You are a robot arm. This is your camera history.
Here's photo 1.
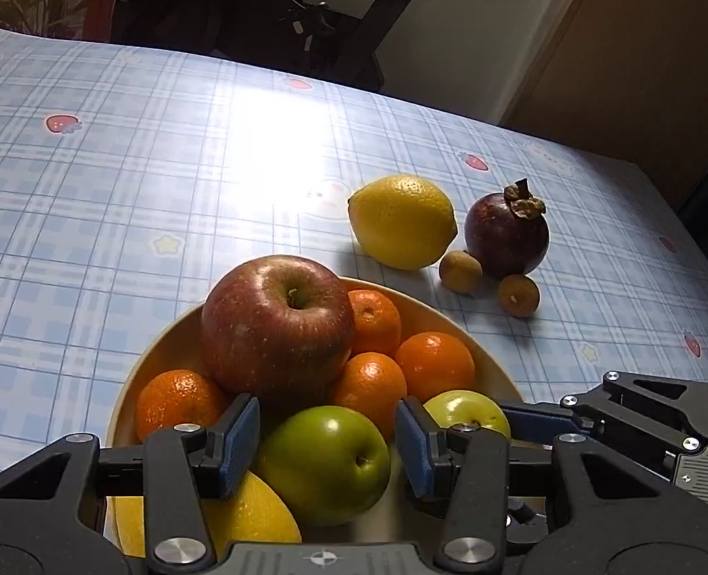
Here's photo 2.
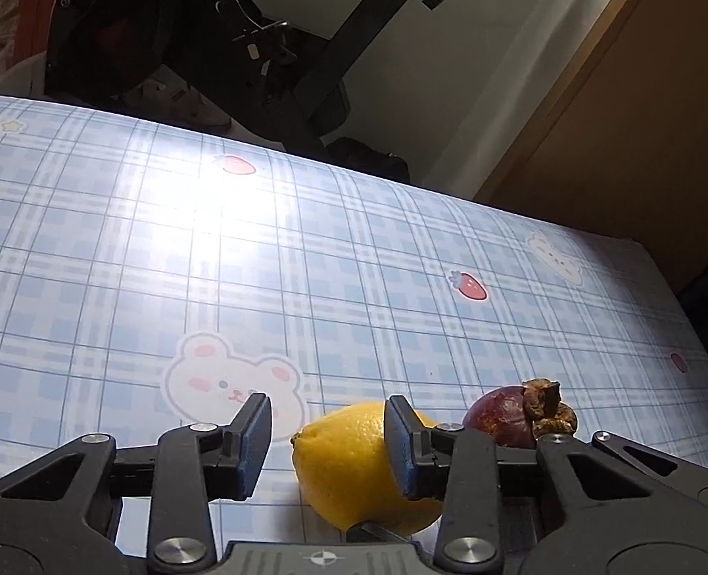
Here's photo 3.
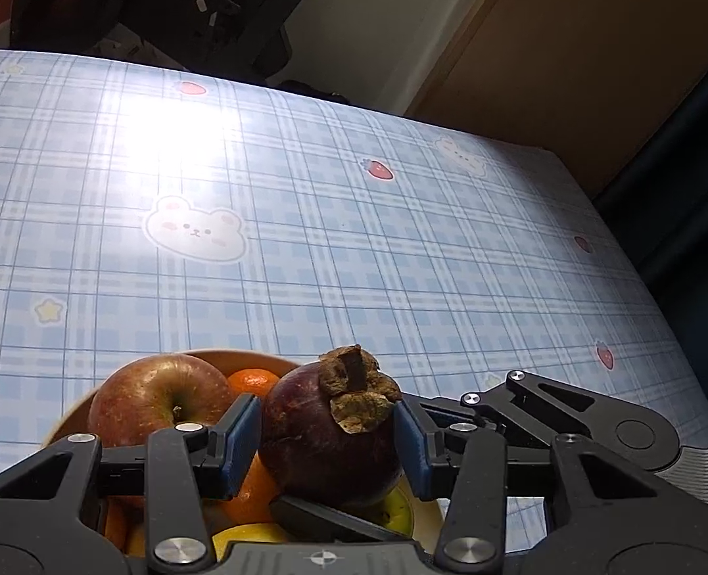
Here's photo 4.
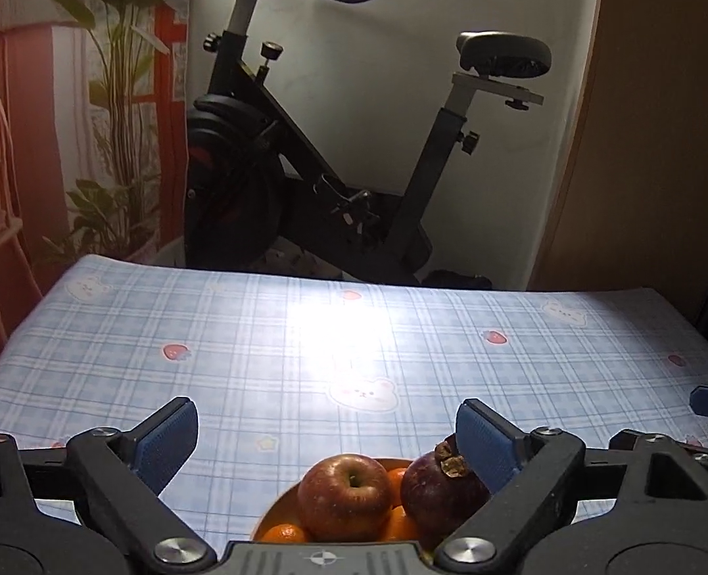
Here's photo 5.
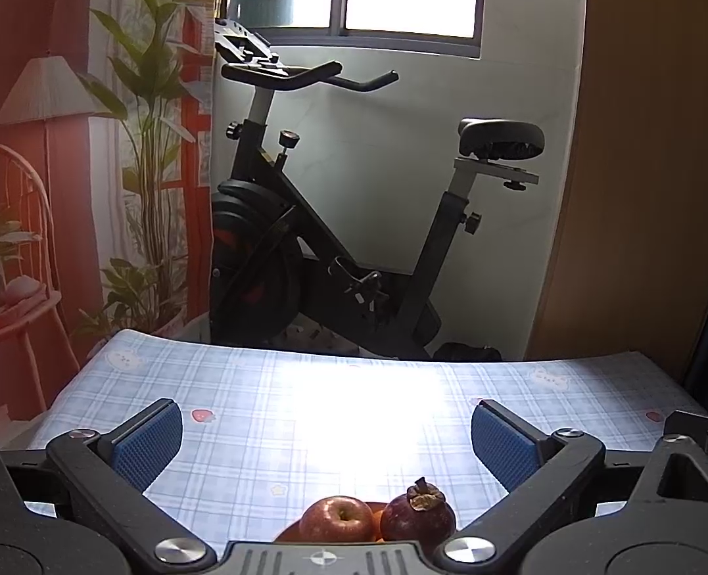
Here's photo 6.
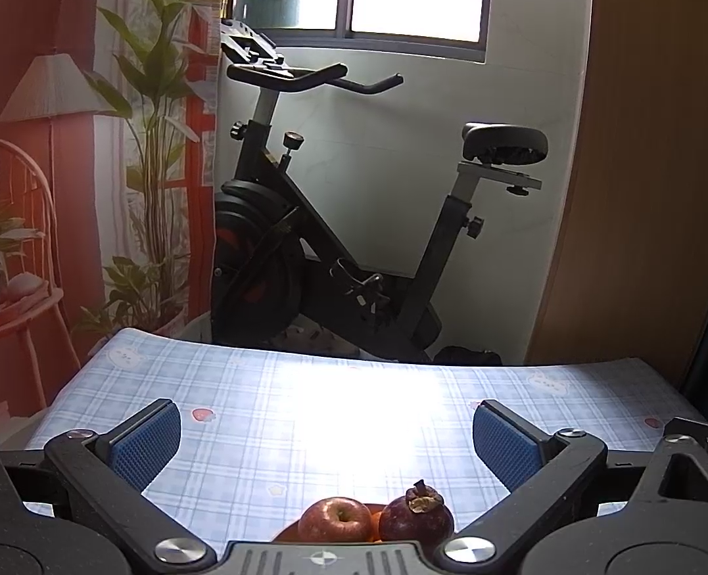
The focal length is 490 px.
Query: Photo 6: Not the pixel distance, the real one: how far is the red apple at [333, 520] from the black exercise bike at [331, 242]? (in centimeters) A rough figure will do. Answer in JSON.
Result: {"answer_cm": 97}
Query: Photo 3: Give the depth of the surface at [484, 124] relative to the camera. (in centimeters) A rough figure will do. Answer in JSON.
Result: {"answer_cm": 65}
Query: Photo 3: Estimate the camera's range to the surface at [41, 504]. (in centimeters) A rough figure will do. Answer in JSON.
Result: {"answer_cm": 6}
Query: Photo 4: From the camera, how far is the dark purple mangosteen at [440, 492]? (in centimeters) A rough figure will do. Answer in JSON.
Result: {"answer_cm": 26}
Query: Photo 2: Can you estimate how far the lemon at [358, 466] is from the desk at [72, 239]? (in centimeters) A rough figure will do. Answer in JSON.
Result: {"answer_cm": 18}
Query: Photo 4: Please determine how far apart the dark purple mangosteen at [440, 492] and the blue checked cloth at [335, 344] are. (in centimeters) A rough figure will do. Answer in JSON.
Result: {"answer_cm": 26}
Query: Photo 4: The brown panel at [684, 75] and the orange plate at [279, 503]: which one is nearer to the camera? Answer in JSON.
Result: {"answer": "orange plate"}
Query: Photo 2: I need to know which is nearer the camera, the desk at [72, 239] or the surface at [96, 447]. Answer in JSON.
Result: {"answer": "surface at [96, 447]"}
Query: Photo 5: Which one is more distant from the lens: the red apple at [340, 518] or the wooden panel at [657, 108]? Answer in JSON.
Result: {"answer": "wooden panel"}
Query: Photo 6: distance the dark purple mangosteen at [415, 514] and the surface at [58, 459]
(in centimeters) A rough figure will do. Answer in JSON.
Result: {"answer_cm": 30}
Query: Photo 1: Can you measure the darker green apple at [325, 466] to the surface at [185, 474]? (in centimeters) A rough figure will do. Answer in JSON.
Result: {"answer_cm": 7}
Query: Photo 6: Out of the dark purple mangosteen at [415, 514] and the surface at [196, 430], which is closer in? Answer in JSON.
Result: {"answer": "dark purple mangosteen at [415, 514]"}
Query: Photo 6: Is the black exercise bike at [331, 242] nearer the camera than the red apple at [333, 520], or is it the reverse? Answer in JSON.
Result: {"answer": "red apple"}
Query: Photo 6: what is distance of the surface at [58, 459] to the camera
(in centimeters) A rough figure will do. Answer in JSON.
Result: {"answer_cm": 8}
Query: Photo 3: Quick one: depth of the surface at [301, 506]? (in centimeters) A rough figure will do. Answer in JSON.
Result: {"answer_cm": 15}
